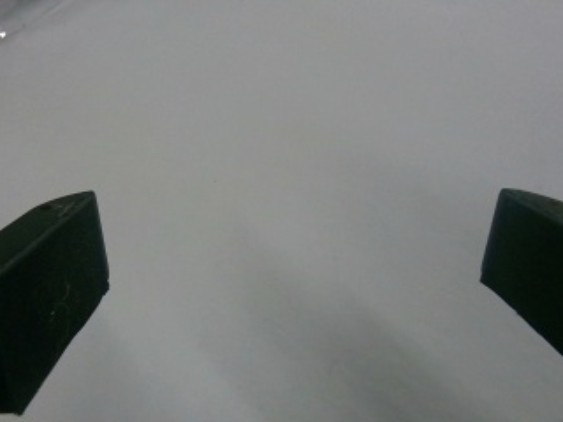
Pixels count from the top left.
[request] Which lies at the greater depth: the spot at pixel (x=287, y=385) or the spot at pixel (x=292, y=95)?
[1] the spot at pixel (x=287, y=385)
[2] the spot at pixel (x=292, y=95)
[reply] 2
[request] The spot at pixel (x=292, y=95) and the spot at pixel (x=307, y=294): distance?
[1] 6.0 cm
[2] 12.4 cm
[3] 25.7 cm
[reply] 2
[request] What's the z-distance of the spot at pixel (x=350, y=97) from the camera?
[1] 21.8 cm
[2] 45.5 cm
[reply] 1
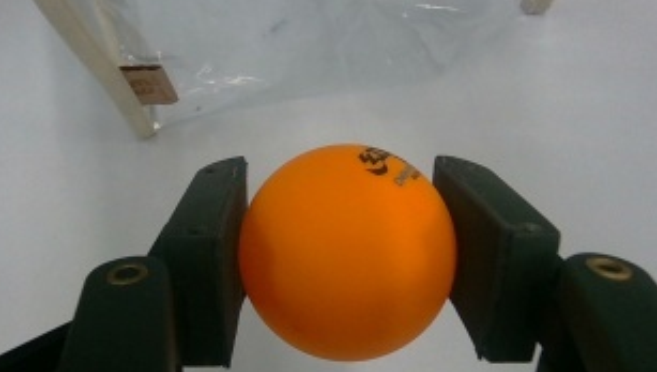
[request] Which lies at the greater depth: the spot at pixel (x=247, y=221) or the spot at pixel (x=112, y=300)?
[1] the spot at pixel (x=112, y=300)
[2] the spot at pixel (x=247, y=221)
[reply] 2
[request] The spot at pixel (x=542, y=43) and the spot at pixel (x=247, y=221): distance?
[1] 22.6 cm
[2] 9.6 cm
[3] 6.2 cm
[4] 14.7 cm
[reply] 1
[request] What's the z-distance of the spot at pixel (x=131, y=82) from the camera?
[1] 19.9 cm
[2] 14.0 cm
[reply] 1
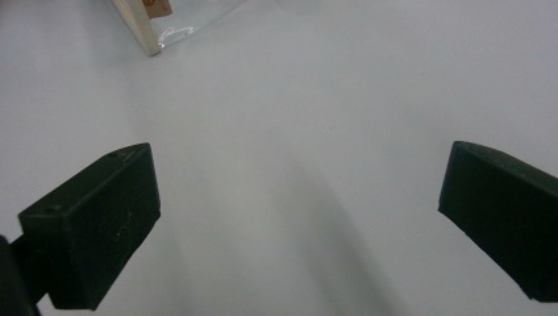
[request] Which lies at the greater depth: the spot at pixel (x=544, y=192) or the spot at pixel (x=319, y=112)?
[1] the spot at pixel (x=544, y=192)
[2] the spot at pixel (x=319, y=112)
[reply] 2
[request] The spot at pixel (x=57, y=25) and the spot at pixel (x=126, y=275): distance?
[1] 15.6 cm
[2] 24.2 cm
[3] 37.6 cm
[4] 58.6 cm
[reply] 2
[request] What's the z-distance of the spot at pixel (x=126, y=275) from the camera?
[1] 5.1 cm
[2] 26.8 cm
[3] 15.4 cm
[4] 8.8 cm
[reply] 3
